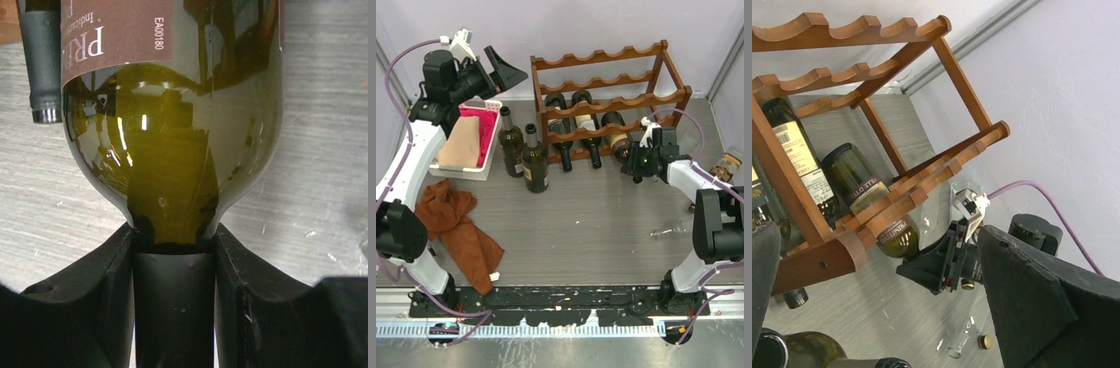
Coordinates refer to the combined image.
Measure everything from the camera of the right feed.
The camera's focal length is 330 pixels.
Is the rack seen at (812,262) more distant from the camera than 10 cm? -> Yes.
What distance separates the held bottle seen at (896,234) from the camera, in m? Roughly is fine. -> Approximately 0.52 m.
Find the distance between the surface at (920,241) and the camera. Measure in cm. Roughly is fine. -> Approximately 72 cm.
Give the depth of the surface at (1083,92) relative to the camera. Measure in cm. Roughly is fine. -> Approximately 74 cm.
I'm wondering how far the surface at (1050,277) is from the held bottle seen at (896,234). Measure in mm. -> Approximately 450 mm.
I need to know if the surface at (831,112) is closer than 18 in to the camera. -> No.
